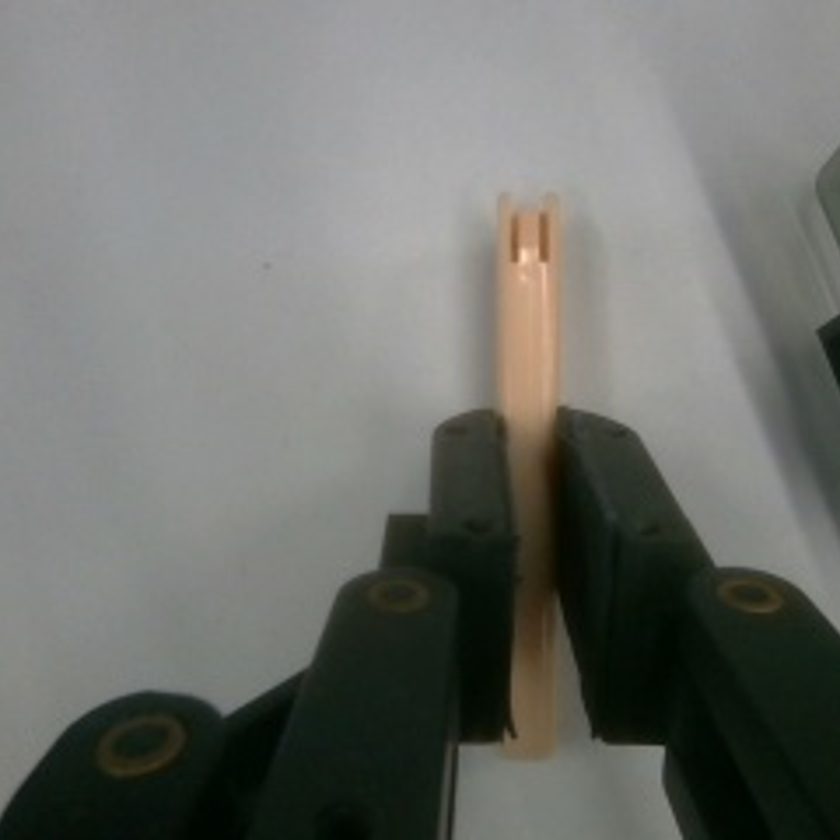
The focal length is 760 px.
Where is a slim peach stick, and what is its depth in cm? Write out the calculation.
Location: (526, 253)
Endpoints: (528, 211), (528, 757)
Size in pixels = 757 − 211 = 546 px
Actual size ≈ 7.5 cm
Depth = focal length × actual size / size in pixels = 760 × 7.5 / 546 = 10.4 cm
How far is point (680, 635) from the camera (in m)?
0.07
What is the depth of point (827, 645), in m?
0.06
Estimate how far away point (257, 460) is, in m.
0.12
